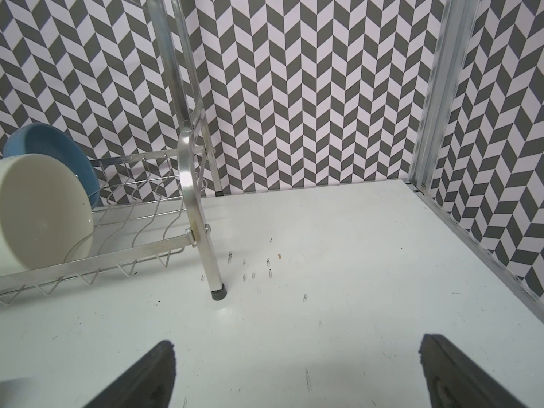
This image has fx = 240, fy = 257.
Q1. Along the approach vector, what's the offset from the TCP to the metal dish rack at column 212, row 266? Don't use digits.
A1. five inches

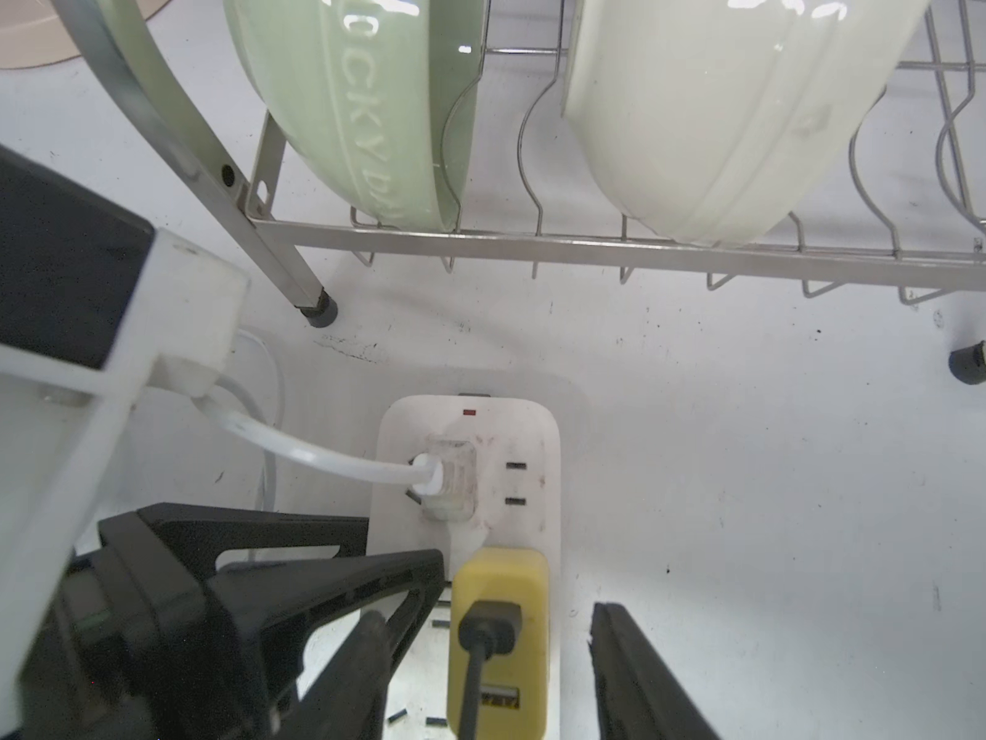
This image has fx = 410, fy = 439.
Q2. Along the approach vector, what's the offset from the TCP to the small red light at column 469, row 412? Don't use digits.
A2. four inches

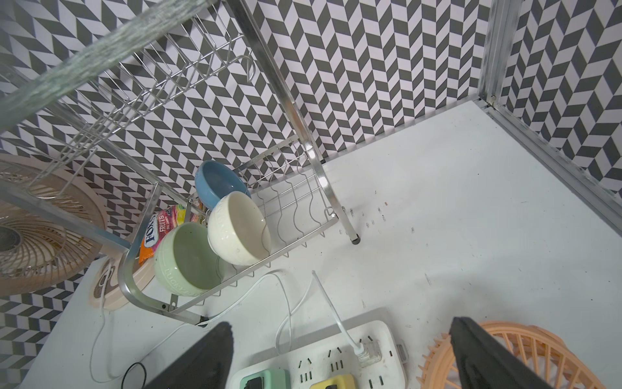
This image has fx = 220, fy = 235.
Q3. Along the approach vector, what's the offset from the TCP to the white plug at column 365, row 350? Don't use digits.
A3. four inches

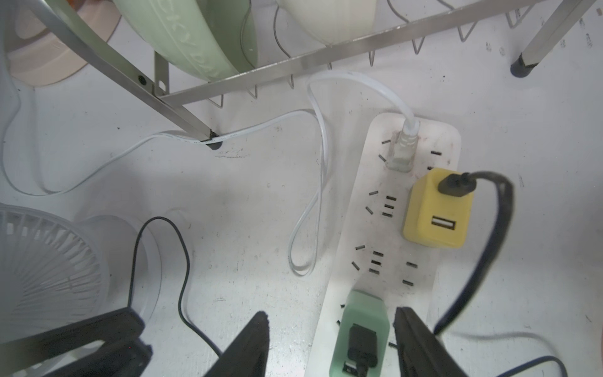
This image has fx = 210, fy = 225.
Q4. Along the approach vector, what's the offset from the TCP to the mint-green adapter at column 362, row 314? Don't use digits.
A4. one inch

